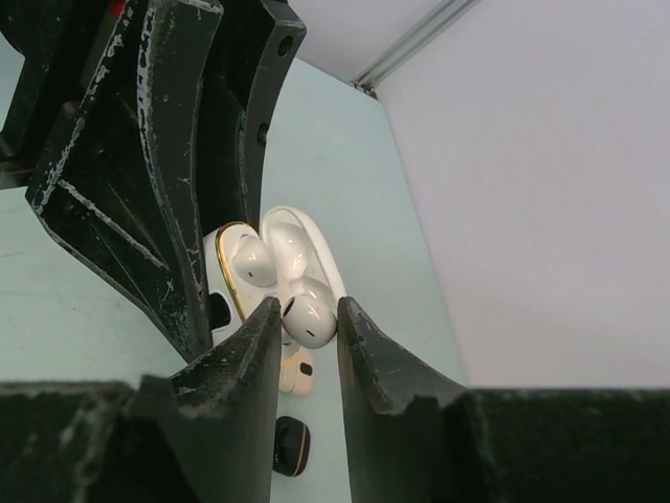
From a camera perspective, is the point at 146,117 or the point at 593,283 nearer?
the point at 146,117

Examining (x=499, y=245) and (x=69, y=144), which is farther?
(x=499, y=245)

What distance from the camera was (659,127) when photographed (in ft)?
1.98

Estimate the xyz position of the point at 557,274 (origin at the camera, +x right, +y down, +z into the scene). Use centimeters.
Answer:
(32.3, 3.3, 67.2)

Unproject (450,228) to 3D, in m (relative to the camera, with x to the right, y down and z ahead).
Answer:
(0.201, -0.039, 0.801)

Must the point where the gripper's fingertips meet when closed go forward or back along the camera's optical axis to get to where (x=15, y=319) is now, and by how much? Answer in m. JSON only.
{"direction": "forward", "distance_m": 0.179}

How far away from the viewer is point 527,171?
2.359 feet

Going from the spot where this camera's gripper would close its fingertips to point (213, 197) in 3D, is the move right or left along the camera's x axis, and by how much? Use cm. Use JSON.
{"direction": "left", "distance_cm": 3.8}

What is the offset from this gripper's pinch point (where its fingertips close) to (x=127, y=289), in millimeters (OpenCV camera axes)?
(-67, -4, 13)

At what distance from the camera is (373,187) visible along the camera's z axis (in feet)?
2.55

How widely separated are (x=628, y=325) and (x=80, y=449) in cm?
70.5

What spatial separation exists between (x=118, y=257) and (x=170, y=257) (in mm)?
29

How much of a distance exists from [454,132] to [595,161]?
0.786 feet

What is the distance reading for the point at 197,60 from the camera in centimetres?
12.3

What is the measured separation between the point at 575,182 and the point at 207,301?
65.7 cm

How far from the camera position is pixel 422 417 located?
1.67 inches

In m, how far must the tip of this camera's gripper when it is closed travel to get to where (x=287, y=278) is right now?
0.02

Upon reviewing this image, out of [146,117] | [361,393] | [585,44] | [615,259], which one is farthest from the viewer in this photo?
[585,44]

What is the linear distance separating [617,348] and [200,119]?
63.8cm

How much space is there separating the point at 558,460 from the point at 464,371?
2.506ft

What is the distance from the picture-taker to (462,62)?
32.28 inches

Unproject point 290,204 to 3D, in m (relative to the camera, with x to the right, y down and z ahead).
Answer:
(-0.061, -0.063, 0.606)

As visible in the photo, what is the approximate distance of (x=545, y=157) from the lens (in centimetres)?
70.1

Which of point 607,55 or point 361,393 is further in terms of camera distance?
point 607,55

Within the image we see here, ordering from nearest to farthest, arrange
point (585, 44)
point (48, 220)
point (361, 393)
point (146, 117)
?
1. point (361, 393)
2. point (146, 117)
3. point (48, 220)
4. point (585, 44)

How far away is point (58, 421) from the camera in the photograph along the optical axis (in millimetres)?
32

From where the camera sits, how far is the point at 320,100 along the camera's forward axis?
771 mm
